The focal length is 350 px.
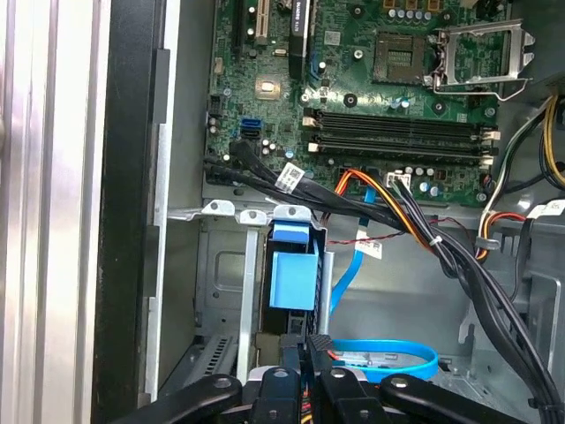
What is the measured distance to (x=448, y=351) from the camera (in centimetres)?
32.1

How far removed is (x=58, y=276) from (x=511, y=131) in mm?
432

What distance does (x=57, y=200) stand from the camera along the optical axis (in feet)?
1.067

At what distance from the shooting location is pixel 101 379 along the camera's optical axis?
0.150 m

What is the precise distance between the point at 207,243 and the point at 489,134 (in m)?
0.254

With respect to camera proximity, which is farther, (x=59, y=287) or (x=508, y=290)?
(x=59, y=287)

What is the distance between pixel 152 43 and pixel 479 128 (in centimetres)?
25.7

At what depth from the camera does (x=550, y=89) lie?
26.9cm

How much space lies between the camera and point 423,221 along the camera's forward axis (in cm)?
24.5

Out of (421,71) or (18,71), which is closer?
(421,71)

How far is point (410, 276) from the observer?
319 mm

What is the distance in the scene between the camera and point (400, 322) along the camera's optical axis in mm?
321

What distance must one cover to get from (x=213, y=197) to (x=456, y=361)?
0.268m

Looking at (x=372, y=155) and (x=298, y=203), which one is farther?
(x=372, y=155)

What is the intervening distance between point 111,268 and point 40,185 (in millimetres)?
240

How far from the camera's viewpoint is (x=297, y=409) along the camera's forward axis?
0.093 meters

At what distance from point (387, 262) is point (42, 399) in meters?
0.354

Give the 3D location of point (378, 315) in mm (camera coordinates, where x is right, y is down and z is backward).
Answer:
(90, 92, -321)

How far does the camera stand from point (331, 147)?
27.4cm

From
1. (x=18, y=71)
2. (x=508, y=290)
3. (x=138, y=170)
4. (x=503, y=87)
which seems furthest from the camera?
(x=18, y=71)

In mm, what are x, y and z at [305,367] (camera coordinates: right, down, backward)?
(10, 60, -138)

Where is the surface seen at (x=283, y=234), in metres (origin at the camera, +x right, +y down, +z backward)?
(0.002, 0.008, -0.160)

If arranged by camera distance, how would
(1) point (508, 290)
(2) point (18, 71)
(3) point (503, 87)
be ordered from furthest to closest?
(2) point (18, 71) > (3) point (503, 87) > (1) point (508, 290)
